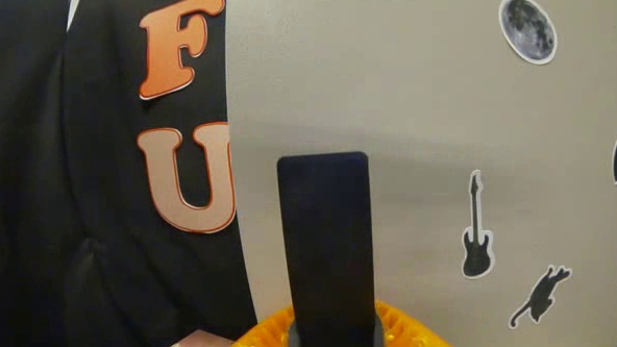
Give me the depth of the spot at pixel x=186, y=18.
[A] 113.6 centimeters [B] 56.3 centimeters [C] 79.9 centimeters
[C]
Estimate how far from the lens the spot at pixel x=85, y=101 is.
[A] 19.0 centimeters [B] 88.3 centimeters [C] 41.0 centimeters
[B]
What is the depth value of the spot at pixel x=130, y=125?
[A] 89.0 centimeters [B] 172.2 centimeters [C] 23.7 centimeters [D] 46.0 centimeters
[A]
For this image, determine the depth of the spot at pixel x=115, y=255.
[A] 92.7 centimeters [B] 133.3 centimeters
[A]
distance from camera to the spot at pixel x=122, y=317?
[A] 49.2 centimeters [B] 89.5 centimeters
[B]
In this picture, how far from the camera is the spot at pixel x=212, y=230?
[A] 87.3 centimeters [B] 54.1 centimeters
[A]
